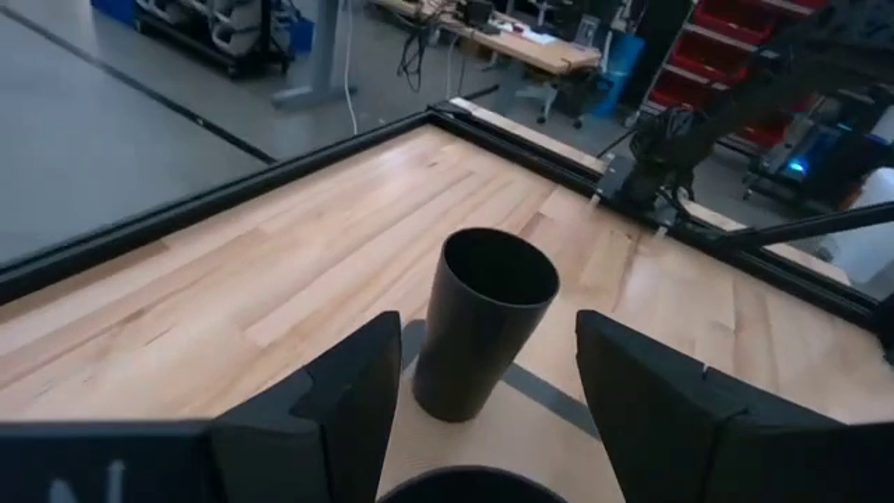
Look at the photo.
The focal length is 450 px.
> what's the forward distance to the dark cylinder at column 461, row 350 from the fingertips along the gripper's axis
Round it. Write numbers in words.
fifteen centimetres
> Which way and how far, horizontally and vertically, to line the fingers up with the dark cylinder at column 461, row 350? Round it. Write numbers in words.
zero centimetres left, ten centimetres down
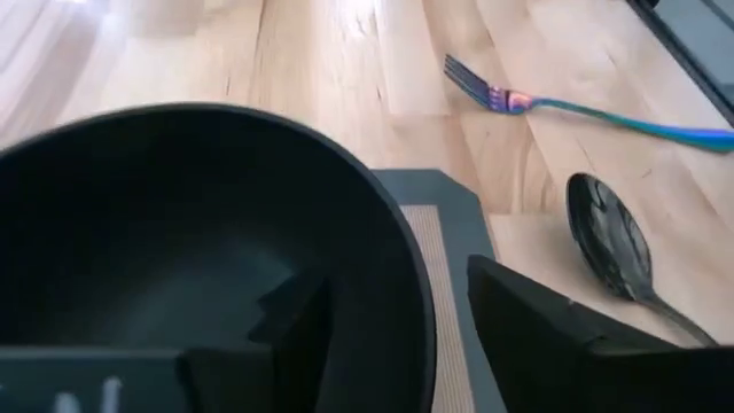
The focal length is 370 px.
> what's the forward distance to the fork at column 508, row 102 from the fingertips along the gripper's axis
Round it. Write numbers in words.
seventeen centimetres
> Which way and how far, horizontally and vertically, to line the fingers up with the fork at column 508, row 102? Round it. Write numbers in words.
eight centimetres right, four centimetres up
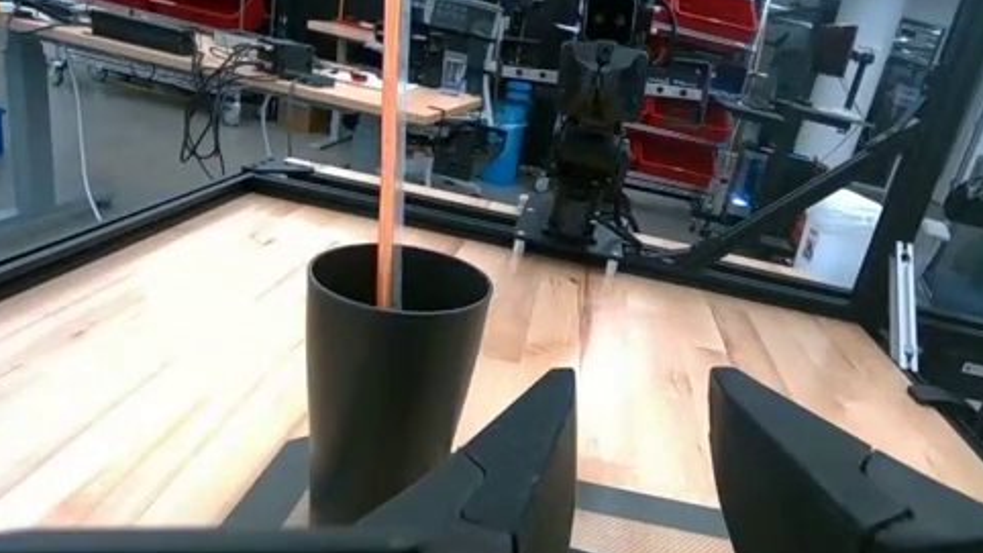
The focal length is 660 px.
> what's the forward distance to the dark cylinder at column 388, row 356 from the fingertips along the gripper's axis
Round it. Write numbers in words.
thirteen centimetres
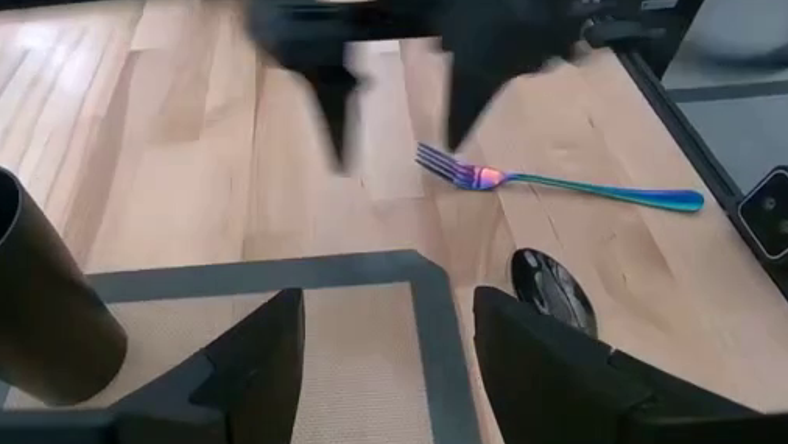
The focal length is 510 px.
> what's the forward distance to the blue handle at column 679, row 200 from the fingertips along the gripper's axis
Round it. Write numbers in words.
twenty-four centimetres
